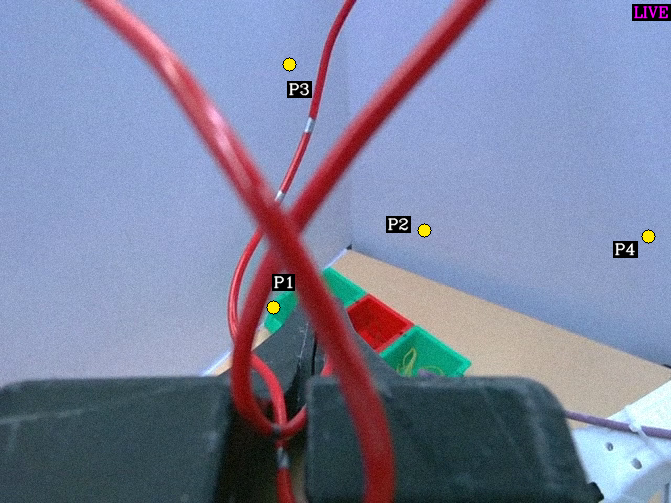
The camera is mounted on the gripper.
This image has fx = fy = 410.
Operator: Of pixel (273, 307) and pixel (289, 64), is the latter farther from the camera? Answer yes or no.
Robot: no
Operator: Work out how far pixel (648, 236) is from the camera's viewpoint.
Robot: The depth is 676mm.
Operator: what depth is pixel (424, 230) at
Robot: About 936mm.
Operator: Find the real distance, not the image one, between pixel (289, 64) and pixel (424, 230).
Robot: 453mm or so.
